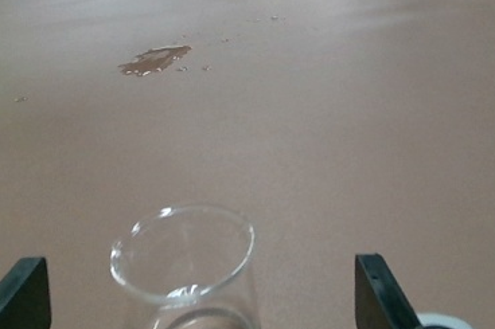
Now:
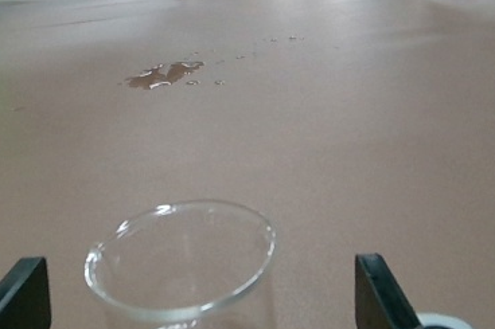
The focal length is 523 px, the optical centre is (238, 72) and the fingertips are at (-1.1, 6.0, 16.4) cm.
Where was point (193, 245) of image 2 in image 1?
[191, 239]
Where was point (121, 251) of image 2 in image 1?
[135, 248]
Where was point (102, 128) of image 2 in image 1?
[101, 118]
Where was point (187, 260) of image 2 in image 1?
[188, 252]
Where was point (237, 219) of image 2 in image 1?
[227, 219]
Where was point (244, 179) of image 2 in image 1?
[232, 167]
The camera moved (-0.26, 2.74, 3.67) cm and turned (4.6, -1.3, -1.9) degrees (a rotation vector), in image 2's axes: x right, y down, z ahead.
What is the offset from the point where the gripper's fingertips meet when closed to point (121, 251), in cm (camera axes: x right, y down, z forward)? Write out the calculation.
In image 1: (135, 248)
Lens distortion: small
Corrected for the turn = (135, 248) rotated by (-4.6, 1.3, 1.9) degrees = (138, 292)
Shift in y = 292 - 251 = 41 px
Pixels from centre = 292 - 72 = 220 px
Depth = (focal length * move down - pixels from centre * move ahead) / shift = (523 * 2.74 - 220 * 3.67) / 41 = (1433.02 - 807.4) / 41 = 625.62 / 41 = 15.3 cm
Right of the camera = (x - centre x) * depth / focal length = (121 - 238) * 15.3 / 523 = -3.4 cm
Down from the camera = (y - centre y) * depth / focal length = (251 - 72) * 15.3 / 523 = 5.2 cm
Offset = (right, down, depth) - fingertips = (-3.4, 5.2, 15.3) - (-1.1, 6.0, 16.4) = (-2.3, -0.8, -1.1) cm
Would closing now pinch that exact spot? maybe
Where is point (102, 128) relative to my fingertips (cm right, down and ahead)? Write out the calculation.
In image 1: (101, 118)
Lens distortion: small
Corrected for the turn = (101, 118) rotated by (-4.6, 1.3, 1.9) degrees = (110, 156)
Shift in y = 156 - 128 = 28 px
Pixels from centre = 156 - 72 = 84 px
Depth = (focal length * move down - pixels from centre * move ahead) / shift = (523 * 2.74 - 84 * 3.67) / 28 = (1433.02 - 308.28) / 28 = 1124.74 / 28 = 40.2 cm
Right of the camera = (x - centre x) * depth / focal length = (102 - 238) * 40.2 / 523 = -10.5 cm
Down from the camera = (y - centre y) * depth / focal length = (128 - 72) * 40.2 / 523 = 4.3 cm
Offset = (right, down, depth) - fingertips = (-10.5, 4.3, 40.2) - (-1.1, 6.0, 16.4) = (-9.4, -1.7, 23.8) cm
Would closing now pinch that exact spot? no
